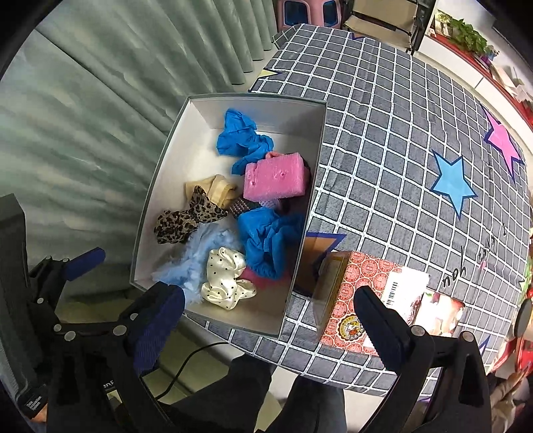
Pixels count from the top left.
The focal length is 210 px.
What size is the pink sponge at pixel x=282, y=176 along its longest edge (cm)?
~7.6 centimeters
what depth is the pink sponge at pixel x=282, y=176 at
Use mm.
~221 millimeters
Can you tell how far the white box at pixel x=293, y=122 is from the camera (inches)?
~10.8 inches
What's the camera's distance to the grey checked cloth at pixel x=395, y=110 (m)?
~0.286 meters
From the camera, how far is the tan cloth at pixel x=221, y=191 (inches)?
~11.1 inches
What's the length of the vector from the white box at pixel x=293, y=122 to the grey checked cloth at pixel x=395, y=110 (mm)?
~212 millimeters
